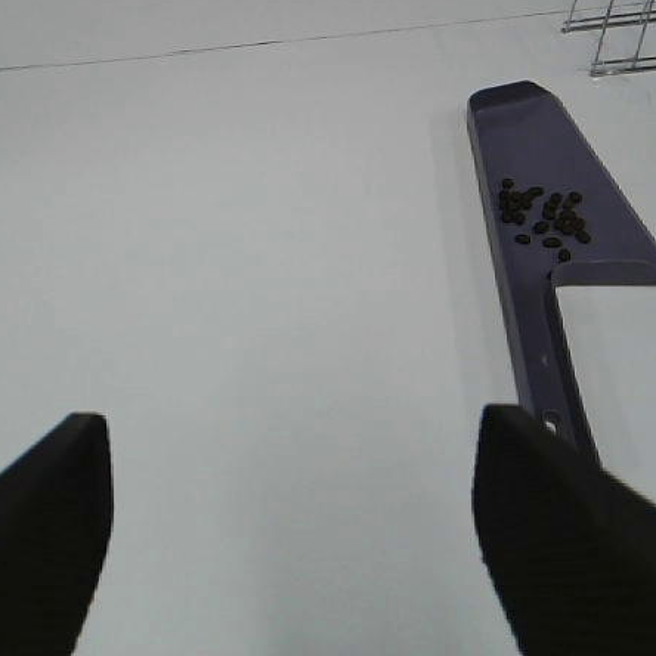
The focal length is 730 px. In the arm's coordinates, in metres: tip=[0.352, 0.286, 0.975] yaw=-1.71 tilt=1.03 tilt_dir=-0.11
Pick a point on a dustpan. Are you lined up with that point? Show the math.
Dustpan: pixel (557, 243)
Where the gripper would land if lowered vertically: below the image
Offset right in the image: about 0.170 m
Offset up in the image: about 0.262 m
Image right, in the arm's axes = (cos(yaw), sin(yaw)) = (cos(-1.71), sin(-1.71)) = (-0.139, -0.990)
Image up, in the arm's axes = (-sin(yaw), cos(yaw)) = (0.990, -0.139)
Move = offset right * image right + offset up * image up = 0.170 * (-0.139, -0.990) + 0.262 * (0.990, -0.139) = (0.236, -0.205) m
New position = tip + move = (0.352, 0.286) + (0.236, -0.205) = (0.588, 0.081) m
Distance to move = sqrt(0.236^2 + (-0.205)^2) = 0.313 m
Lined up (within 0.02 m)? 0.313 >= 0.02, so no
